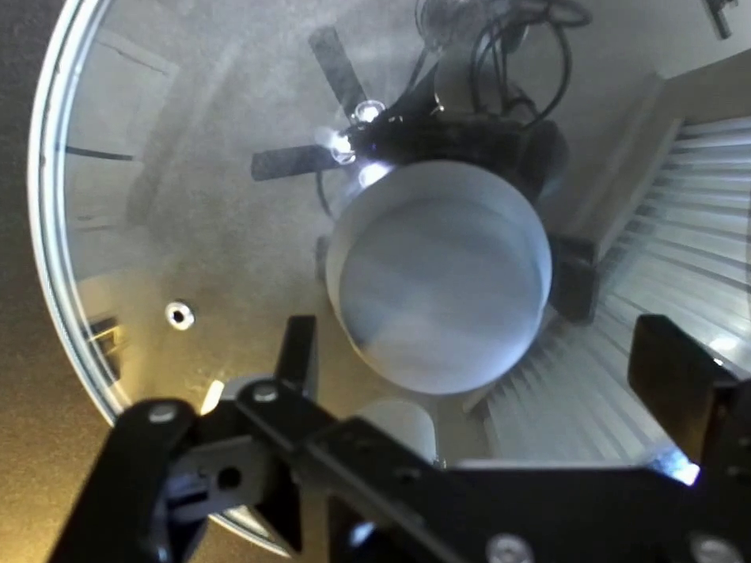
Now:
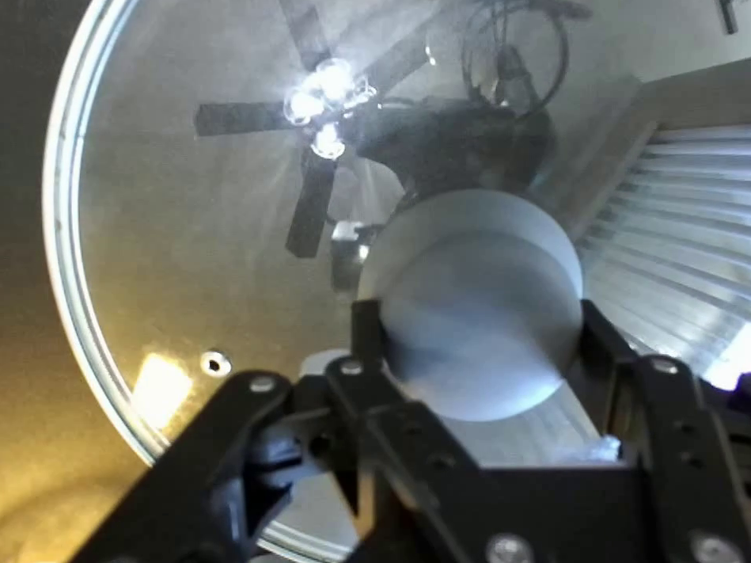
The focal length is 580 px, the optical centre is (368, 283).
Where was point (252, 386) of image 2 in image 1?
on the gripper
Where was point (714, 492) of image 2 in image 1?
on the gripper
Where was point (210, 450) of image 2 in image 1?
on the gripper
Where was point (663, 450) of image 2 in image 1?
on the gripper
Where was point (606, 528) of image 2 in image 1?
on the gripper
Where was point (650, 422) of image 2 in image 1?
on the gripper
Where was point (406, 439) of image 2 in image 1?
on the gripper
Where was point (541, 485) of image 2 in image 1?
on the gripper
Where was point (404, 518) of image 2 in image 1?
on the gripper
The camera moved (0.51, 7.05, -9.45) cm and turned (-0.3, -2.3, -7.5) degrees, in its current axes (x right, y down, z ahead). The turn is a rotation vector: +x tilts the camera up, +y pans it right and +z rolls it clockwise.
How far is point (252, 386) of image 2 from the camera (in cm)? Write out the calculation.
Match in image 1: it moves with the camera, so can't triangulate
Depth ≈ 11.5 cm
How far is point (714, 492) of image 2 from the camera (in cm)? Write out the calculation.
Match in image 1: it moves with the camera, so can't triangulate
Depth ≈ 8.1 cm
